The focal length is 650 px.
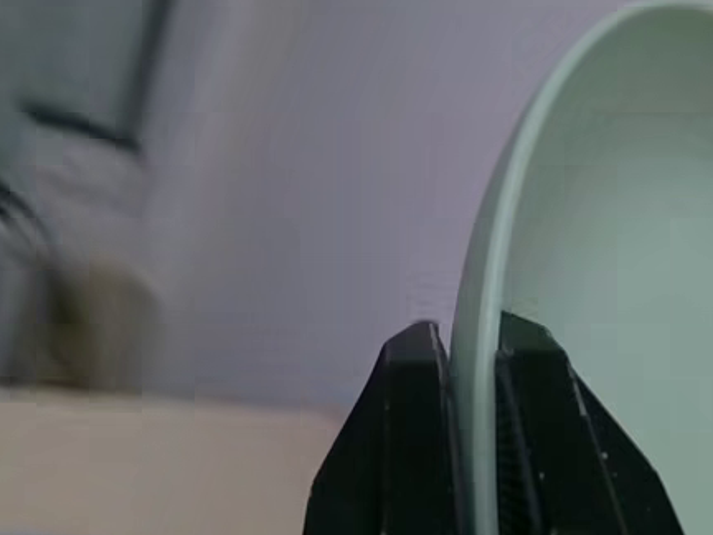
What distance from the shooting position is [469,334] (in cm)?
7.6

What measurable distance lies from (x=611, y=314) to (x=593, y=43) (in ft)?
0.173

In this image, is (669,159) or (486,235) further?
(669,159)

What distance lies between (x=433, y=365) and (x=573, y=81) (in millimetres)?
53

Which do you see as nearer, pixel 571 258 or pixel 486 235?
pixel 486 235

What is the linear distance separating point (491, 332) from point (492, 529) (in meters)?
0.022

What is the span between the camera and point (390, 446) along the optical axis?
0.065m

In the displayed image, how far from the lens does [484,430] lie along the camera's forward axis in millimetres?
70

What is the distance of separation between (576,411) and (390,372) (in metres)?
0.020

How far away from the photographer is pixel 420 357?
0.243 feet

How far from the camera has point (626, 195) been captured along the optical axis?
131mm

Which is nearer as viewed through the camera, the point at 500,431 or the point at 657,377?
the point at 500,431

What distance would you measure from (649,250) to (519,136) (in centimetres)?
6.5

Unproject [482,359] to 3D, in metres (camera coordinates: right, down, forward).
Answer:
(0.014, 0.010, 0.073)

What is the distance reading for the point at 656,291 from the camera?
13.4cm

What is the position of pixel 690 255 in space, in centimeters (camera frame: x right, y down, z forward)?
(7.5, -0.3, 14.2)

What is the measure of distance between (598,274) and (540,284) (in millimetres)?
19

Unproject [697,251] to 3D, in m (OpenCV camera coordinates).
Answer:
(0.078, -0.004, 0.143)

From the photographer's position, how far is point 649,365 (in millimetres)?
129

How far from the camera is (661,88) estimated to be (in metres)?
0.129

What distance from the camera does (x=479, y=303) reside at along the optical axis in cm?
7.6
